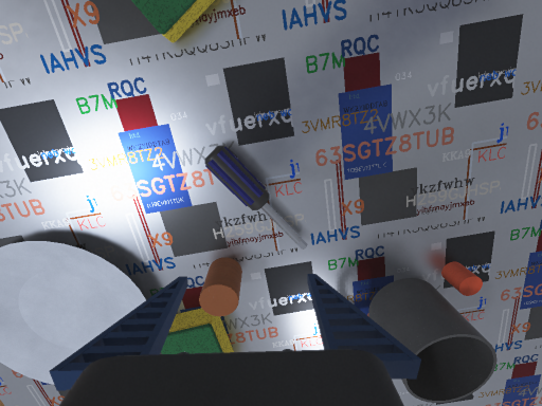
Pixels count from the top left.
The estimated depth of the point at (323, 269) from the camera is 31 centimeters.
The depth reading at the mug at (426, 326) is 25 centimeters.
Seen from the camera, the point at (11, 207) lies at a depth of 27 centimeters.
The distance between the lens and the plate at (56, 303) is 31 centimeters.
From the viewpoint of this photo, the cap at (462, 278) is 29 centimeters away.
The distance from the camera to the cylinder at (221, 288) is 25 centimeters.
